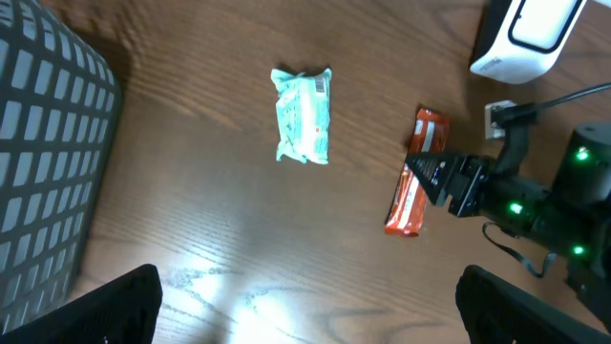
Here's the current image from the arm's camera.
Input: Depth to pixel (472, 203), please. Answer in millimeters.
Output: From the lens, pixel (472, 203) is about 333 mm away.
Input: Camera-to-pixel (442, 290) range? Answer in millimeters.
Output: Pixel (442, 290) has a depth from the camera of 456 mm.
Input: Tell which is farther away: pixel (506, 195) or pixel (201, 324).
Output: Of pixel (506, 195) and pixel (201, 324), the camera is farther from pixel (201, 324).
Input: Which one is closer up, pixel (494, 326) or pixel (385, 259)?
Output: From the camera's viewpoint, the closer of pixel (494, 326) and pixel (385, 259) is pixel (494, 326).
Input: What's the spatial distance between pixel (494, 326) and pixel (201, 324)? Answer in millimeters.
Output: The segment joining pixel (494, 326) and pixel (201, 324) has a length of 428 mm.
Input: What is the depth value of pixel (477, 285)? Answer in millimeters.
Output: In this image, the depth of pixel (477, 285) is roughly 84 mm.
